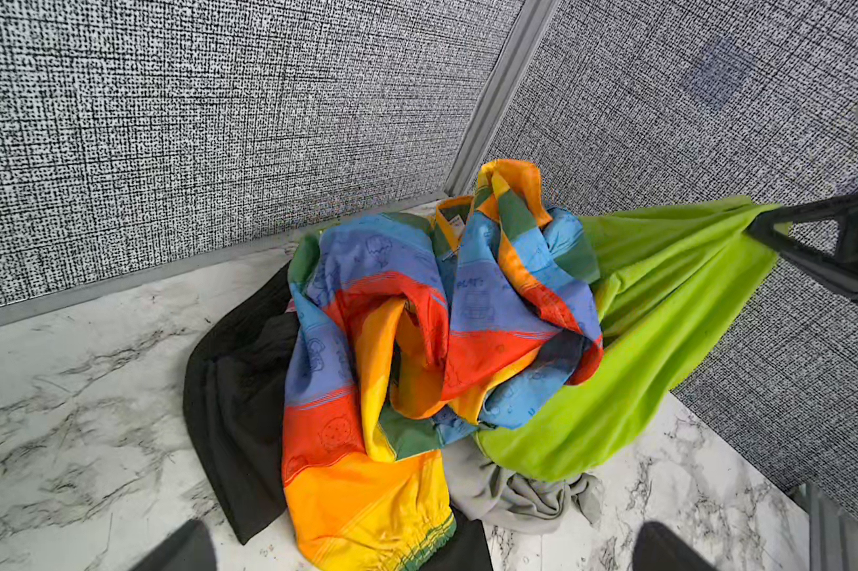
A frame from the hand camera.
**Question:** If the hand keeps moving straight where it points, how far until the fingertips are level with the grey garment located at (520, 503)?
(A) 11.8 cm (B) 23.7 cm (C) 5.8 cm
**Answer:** (B) 23.7 cm

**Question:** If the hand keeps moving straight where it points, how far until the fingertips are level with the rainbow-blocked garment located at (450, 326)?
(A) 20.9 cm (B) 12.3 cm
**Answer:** (A) 20.9 cm

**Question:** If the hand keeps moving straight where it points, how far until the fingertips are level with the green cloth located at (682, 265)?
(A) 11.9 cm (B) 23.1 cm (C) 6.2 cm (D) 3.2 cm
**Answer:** (B) 23.1 cm

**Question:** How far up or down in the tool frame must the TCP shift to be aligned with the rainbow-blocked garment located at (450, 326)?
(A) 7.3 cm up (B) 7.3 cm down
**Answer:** (B) 7.3 cm down

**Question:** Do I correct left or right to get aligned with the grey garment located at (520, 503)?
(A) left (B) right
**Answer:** (B) right

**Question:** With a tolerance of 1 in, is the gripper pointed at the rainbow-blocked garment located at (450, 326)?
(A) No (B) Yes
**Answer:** (A) No

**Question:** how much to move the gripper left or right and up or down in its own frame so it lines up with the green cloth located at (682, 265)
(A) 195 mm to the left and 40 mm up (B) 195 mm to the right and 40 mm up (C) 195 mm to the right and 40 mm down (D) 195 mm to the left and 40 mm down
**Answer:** (C) 195 mm to the right and 40 mm down

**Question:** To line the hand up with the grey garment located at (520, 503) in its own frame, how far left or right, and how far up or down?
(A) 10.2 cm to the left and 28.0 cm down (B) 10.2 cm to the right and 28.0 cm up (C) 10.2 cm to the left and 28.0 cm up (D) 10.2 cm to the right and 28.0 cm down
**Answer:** (D) 10.2 cm to the right and 28.0 cm down

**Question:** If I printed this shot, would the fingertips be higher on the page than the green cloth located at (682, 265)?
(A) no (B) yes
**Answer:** (A) no

